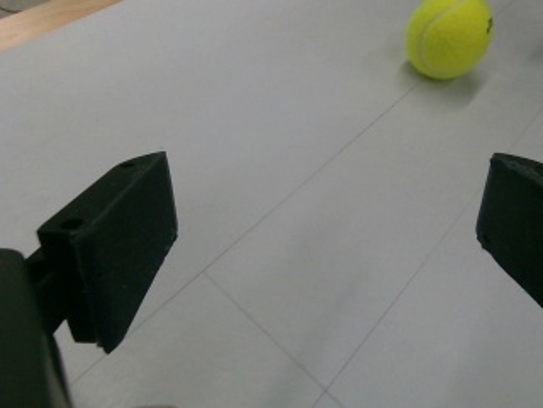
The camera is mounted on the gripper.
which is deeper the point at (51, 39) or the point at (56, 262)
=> The point at (51, 39)
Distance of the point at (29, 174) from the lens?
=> ~260 mm
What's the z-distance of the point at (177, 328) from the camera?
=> ~195 mm
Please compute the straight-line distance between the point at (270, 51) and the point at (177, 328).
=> ~252 mm
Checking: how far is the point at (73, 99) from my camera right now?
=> ~305 mm
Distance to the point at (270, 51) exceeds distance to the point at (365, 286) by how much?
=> ~132 mm
